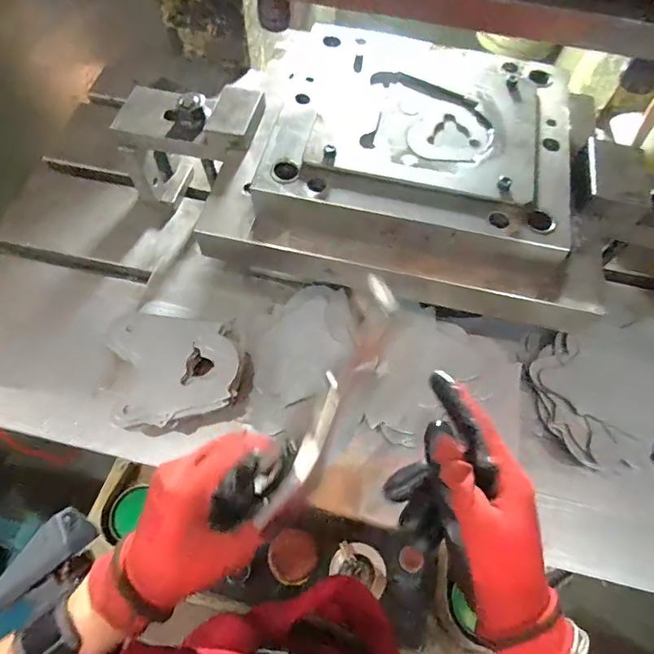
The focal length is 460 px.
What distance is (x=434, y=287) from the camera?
0.520 metres

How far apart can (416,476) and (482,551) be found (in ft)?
0.212

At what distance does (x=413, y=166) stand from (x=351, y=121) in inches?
3.32

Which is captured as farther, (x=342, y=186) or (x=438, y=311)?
(x=438, y=311)

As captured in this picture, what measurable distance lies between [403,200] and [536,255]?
14.6 centimetres

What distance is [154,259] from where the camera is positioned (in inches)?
24.89

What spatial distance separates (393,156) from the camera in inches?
18.96

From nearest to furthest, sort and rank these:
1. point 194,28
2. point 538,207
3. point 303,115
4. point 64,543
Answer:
point 64,543
point 538,207
point 303,115
point 194,28

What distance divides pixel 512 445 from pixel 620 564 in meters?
0.185

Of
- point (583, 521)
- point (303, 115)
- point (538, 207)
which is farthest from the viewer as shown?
point (583, 521)

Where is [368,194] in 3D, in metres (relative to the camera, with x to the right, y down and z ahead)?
(0.042, -0.135, 0.463)

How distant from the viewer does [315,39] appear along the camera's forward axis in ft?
1.826

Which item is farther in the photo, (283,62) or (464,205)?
(283,62)

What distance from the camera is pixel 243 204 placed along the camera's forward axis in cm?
50.8

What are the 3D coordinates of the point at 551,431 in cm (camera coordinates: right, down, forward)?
(26.1, 12.2, 53.2)

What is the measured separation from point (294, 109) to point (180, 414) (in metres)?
0.358

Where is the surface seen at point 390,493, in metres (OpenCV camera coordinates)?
(0.045, 0.118, 0.323)

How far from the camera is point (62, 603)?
0.279 meters

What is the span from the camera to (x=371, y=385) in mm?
543

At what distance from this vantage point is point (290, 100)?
1.685 feet

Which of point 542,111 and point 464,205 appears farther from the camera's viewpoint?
point 542,111

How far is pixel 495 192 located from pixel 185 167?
47.0cm

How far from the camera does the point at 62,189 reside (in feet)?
2.233
